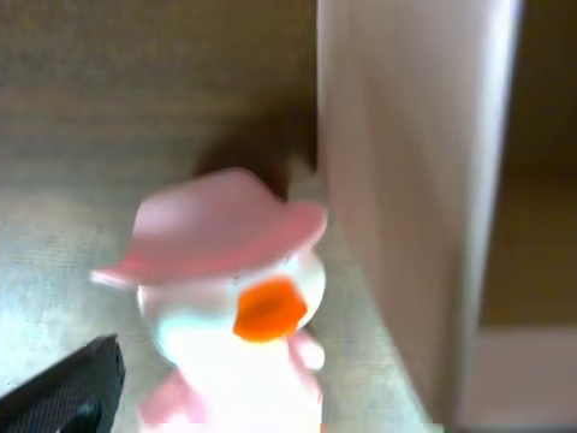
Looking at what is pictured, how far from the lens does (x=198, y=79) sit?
0.405 ft

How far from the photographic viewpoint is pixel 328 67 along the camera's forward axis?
0.117 m

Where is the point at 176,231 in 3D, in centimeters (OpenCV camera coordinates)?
(-3.0, 0.4, 10.2)

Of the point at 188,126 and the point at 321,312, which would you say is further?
the point at 321,312

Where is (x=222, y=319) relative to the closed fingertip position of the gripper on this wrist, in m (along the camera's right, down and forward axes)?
(-0.013, -0.009, 0.000)

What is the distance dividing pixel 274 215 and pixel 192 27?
65mm

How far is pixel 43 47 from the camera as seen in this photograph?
12.0cm

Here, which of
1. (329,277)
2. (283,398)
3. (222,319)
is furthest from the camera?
(329,277)

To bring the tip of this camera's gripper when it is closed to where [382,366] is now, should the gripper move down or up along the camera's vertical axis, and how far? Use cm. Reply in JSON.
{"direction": "down", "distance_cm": 2.7}

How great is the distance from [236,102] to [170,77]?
22 millimetres

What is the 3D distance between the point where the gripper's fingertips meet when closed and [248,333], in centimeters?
0.9

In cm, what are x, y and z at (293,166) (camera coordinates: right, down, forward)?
(0.2, -1.7, 13.3)

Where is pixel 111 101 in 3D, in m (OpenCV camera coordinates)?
(-0.058, -0.037, 0.125)

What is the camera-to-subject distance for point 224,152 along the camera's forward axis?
5.15 inches

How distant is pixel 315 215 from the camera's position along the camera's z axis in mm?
103

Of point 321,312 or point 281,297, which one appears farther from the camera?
point 321,312

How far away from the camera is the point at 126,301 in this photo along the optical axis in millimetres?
148

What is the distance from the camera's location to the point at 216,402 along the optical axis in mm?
110

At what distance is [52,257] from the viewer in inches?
5.60

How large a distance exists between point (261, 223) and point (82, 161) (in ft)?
0.239

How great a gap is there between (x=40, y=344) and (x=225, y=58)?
13.3 centimetres

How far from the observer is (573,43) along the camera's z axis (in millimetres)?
122

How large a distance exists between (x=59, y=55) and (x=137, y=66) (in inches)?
0.97

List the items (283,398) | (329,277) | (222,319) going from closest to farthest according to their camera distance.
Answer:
1. (222,319)
2. (283,398)
3. (329,277)

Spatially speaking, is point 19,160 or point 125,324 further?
point 125,324

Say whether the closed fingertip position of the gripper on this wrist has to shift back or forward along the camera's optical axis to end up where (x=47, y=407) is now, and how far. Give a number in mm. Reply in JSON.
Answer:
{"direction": "back", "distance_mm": 30}
